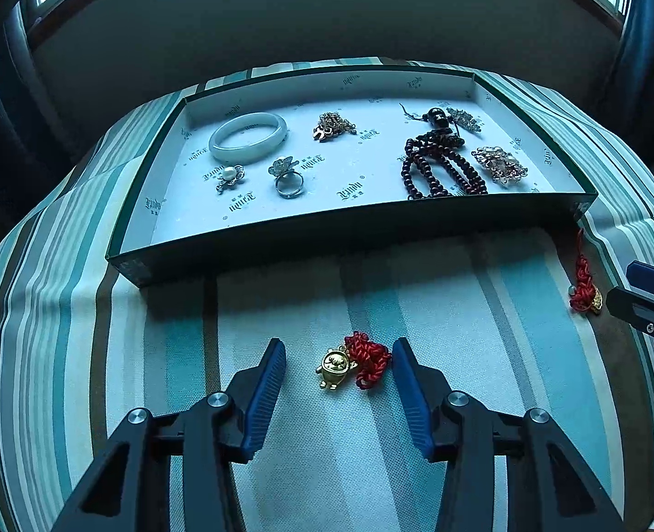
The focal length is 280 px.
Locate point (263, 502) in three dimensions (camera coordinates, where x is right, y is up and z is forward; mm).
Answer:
(-29, -102, 87)

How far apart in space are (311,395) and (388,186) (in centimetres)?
13.6

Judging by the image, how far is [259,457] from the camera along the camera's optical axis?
3.92 inches

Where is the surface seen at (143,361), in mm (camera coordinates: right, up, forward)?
(-102, -51, 124)

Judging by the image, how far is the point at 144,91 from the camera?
0.473m

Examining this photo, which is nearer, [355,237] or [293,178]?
[355,237]

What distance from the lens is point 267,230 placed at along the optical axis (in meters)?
0.125

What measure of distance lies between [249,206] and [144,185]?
0.274 feet

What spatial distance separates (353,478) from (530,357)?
0.107 meters

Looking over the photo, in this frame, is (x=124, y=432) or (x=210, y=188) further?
(x=210, y=188)

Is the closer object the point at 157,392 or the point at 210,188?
the point at 157,392

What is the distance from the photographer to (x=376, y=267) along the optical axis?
0.147m

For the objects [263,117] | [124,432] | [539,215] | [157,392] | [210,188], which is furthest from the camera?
[263,117]

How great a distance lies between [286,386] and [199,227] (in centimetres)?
11.5

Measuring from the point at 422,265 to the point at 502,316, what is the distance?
0.053 meters

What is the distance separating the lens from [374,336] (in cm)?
12.8

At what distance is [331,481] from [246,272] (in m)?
0.113

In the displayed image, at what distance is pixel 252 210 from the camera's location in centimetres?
17.4

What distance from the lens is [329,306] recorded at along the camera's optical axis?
0.450 ft

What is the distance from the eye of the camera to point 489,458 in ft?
0.159

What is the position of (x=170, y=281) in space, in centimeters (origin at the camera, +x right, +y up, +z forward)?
(-9.2, -0.8, 14.7)

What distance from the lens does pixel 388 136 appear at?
0.213 metres

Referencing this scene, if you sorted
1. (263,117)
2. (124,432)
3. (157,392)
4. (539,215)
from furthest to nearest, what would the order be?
(263,117), (539,215), (157,392), (124,432)
